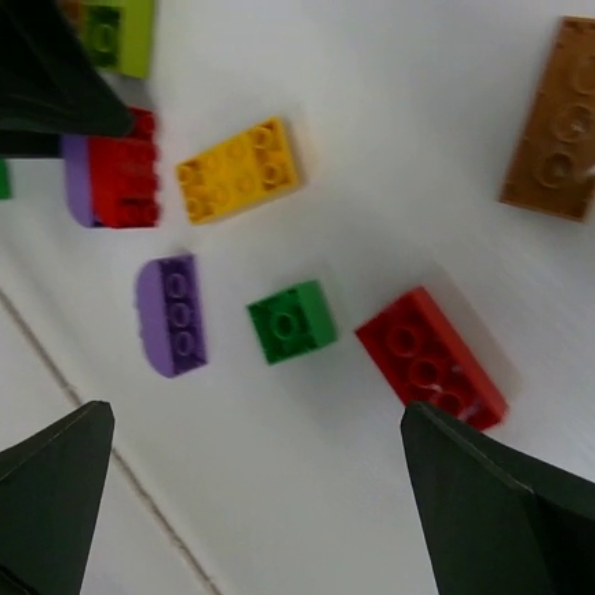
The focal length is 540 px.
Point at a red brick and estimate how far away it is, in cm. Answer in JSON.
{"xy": [431, 356], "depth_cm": 22.3}
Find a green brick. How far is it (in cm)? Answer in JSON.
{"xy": [292, 320], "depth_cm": 25.3}
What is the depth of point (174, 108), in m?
0.289
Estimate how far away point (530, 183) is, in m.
0.201
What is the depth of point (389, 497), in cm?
26.8
